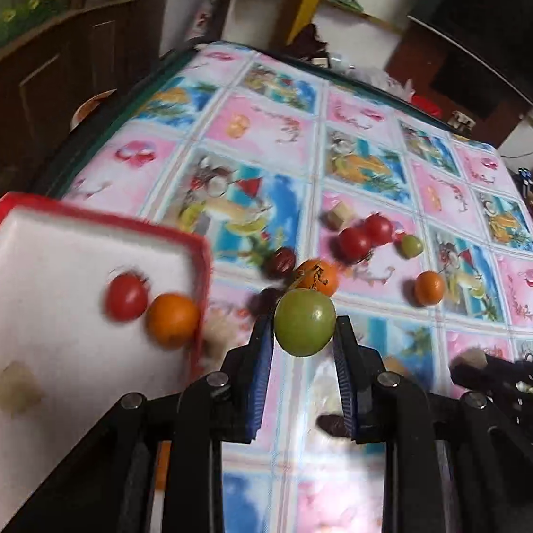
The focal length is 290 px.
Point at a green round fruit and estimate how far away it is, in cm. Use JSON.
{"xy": [304, 313], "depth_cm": 10.6}
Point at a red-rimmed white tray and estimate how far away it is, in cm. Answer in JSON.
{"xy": [75, 345], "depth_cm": 14.3}
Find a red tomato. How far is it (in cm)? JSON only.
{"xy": [126, 301], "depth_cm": 15.6}
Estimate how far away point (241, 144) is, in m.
0.313
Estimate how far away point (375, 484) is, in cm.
16.4
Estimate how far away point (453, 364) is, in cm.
20.1
